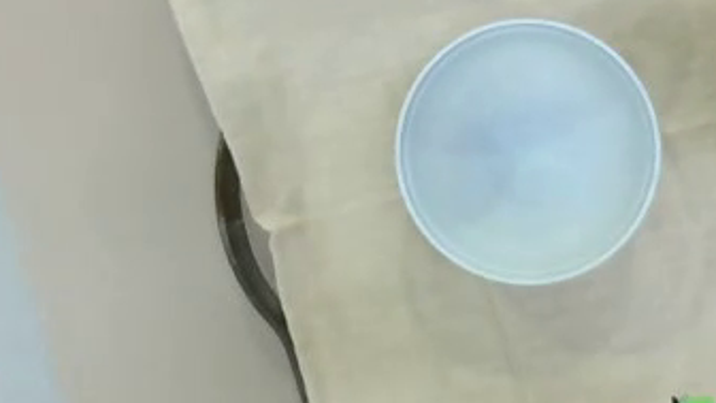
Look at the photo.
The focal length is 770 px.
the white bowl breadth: 11.9 centimeters
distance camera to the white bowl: 35.4 centimeters
